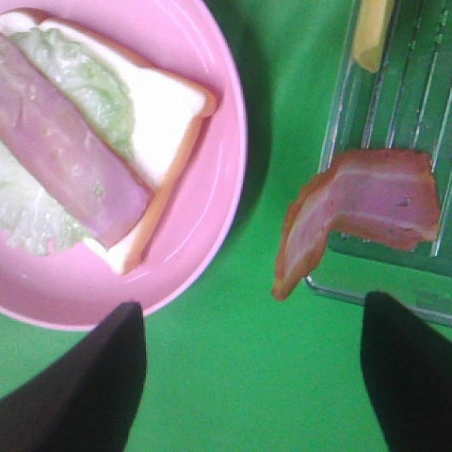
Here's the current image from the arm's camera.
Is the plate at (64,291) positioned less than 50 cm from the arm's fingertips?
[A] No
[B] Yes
B
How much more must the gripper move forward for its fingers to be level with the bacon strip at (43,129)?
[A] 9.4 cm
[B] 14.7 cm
B
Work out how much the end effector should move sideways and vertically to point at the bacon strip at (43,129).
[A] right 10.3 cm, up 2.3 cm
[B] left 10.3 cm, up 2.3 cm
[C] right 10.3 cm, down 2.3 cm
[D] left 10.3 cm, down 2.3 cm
B
